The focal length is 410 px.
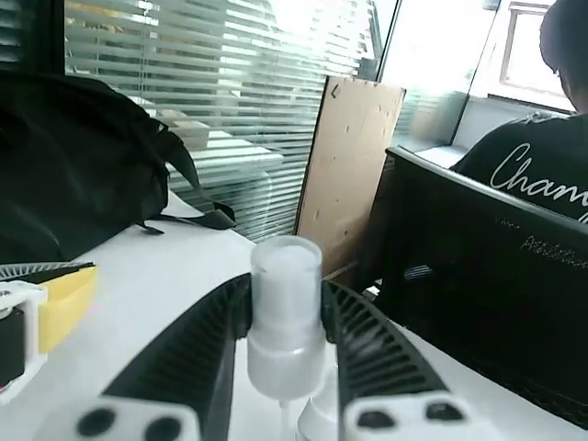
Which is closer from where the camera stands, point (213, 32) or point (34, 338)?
point (34, 338)

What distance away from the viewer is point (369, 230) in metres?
1.71

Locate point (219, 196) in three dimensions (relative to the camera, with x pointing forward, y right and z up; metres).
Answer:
(1.007, -0.202, 0.060)

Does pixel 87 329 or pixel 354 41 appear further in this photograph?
pixel 354 41

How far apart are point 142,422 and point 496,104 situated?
221.6cm

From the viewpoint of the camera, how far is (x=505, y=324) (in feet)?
1.95

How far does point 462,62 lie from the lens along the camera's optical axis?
179.1 centimetres

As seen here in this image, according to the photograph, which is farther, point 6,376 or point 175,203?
point 175,203

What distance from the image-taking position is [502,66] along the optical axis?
2008 millimetres

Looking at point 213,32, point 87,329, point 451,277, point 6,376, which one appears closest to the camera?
point 6,376

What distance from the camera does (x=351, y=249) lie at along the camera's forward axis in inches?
64.72

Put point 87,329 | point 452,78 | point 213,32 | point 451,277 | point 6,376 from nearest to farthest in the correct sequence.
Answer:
point 6,376 → point 87,329 → point 451,277 → point 213,32 → point 452,78

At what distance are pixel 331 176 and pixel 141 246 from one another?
0.79 meters

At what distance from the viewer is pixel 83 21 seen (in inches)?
25.35

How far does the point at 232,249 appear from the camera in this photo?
25.22 inches

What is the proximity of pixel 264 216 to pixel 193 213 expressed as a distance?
450 millimetres

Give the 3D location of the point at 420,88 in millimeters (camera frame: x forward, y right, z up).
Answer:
(1574, 448, 501)

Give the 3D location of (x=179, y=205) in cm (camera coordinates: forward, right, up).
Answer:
(73.9, -21.8, 2.8)

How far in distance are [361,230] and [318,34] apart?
823mm

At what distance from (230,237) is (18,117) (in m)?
0.32

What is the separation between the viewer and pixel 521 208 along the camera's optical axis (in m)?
0.50

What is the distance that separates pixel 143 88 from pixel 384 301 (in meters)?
0.58

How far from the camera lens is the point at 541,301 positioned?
547mm
